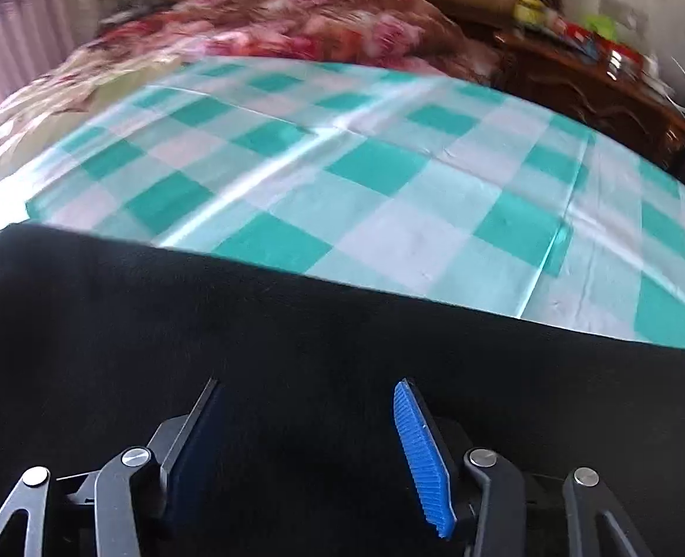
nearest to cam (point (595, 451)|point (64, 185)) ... Point (595, 451)
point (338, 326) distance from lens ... 14.1 cm
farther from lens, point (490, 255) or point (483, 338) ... Point (490, 255)
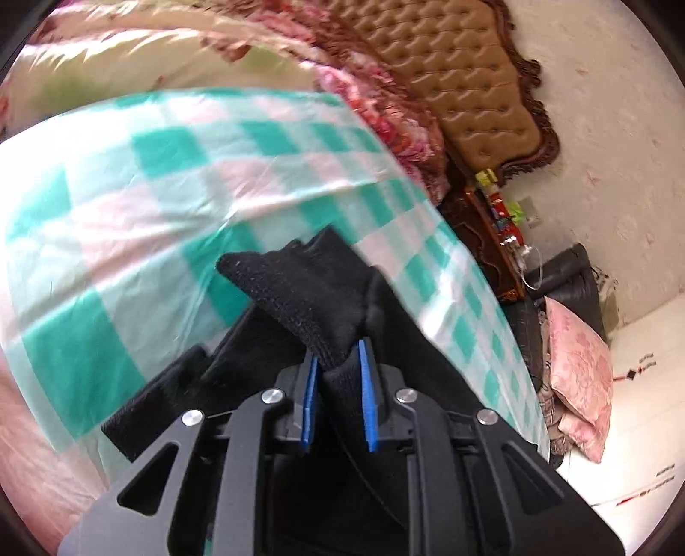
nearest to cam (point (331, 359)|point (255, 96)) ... Point (331, 359)
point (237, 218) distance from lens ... 17.4 cm
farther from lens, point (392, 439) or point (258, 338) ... Point (258, 338)
